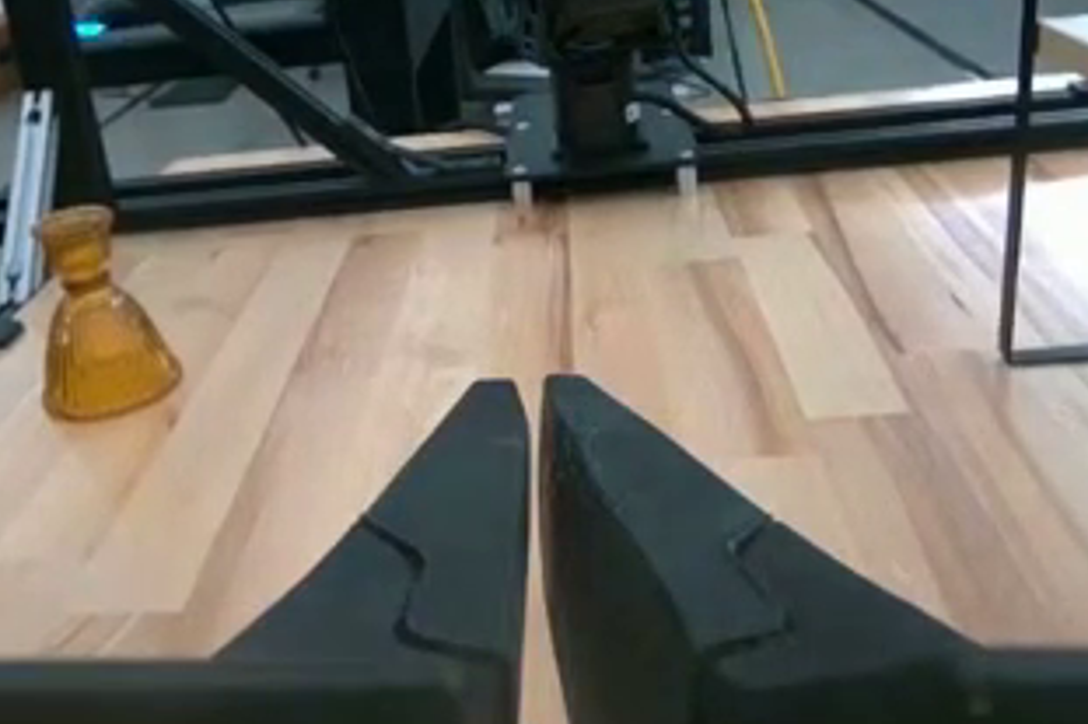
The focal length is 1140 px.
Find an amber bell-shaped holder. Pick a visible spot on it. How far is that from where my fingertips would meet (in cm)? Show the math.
Where the fingertips would meet: pixel (536, 423), depth ≈ 10.9 cm
Amber bell-shaped holder: pixel (110, 365), depth ≈ 54.4 cm
Ahead = object depth − fingertip depth = 54.4 − 10.9 = 43.5 cm
Right of the fingertips ≈ -16.2 cm
Down from the fingertips ≈ 4.6 cm
Straight-line distance = √(ahead² + right² + down²) = √(43.5² + (-16.2)² + 4.6²) = 46.6 cm
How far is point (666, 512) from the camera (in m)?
0.08
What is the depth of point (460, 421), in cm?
9.3
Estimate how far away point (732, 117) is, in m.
0.82
